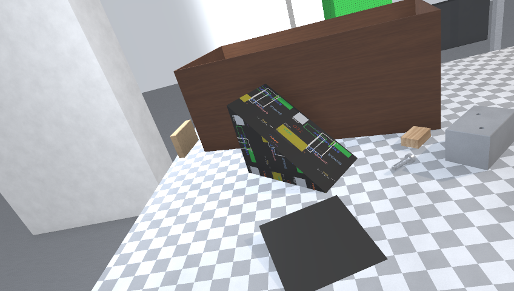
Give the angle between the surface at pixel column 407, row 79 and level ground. around 90°
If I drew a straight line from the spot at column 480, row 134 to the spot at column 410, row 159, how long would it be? around 0.07 m
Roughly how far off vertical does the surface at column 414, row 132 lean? around 90°
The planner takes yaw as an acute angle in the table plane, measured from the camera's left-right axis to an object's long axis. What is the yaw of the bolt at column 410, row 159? around 28°
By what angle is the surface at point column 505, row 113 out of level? around 0°
